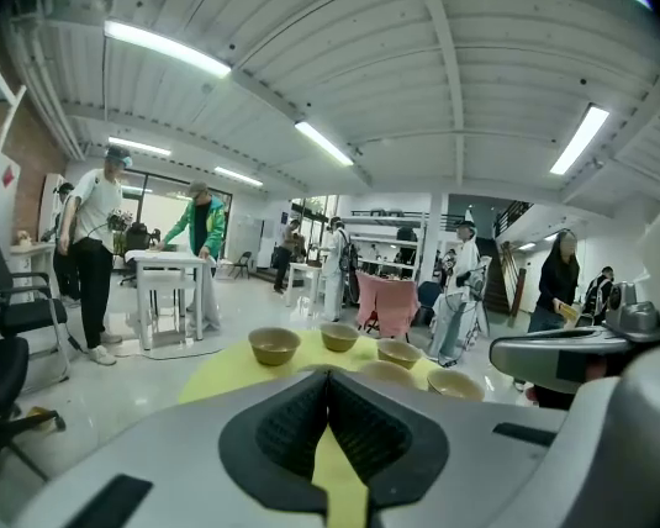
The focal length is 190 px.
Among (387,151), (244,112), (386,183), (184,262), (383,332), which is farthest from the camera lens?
(386,183)

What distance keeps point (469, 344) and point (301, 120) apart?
3597 mm

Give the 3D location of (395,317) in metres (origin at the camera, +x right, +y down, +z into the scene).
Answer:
(0.648, 0.523, 1.744)

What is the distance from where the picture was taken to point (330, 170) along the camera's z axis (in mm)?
4064

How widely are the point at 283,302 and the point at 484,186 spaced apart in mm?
4496

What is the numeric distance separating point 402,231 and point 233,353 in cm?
343.4

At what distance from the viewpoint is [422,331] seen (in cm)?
273.6

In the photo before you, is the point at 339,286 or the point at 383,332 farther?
the point at 339,286

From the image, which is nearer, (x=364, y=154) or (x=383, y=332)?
(x=383, y=332)

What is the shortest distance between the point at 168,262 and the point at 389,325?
2.08 meters

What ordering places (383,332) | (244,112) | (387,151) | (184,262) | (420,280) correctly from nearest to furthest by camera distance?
(184,262), (383,332), (244,112), (387,151), (420,280)

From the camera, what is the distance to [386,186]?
411.2 centimetres

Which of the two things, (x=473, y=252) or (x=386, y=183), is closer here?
(x=473, y=252)

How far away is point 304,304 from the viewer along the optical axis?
3412mm

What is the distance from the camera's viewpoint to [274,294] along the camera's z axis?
3.86 metres

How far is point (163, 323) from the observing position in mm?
1678

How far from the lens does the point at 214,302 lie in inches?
74.23

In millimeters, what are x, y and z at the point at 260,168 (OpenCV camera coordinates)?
(-1576, -2244, 3980)

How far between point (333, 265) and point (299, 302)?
1.27 meters

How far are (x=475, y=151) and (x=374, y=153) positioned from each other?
1.66 meters

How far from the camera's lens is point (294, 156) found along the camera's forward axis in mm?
3538

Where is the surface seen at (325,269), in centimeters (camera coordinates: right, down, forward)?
(-7.3, 8.0, 273.4)

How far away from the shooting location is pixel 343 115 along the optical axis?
2.23 meters
